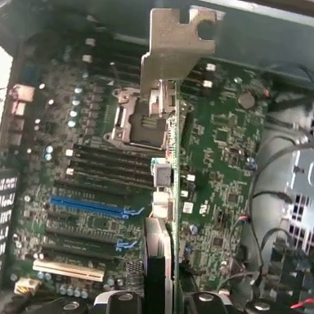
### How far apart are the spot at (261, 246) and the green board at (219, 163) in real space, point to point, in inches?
5 inches

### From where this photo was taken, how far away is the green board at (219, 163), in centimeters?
41 centimeters

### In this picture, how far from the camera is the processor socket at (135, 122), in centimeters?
40 centimeters

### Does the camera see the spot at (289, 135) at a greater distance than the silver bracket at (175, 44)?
Yes

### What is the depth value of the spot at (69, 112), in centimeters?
39 centimeters

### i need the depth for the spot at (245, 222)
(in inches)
16 inches

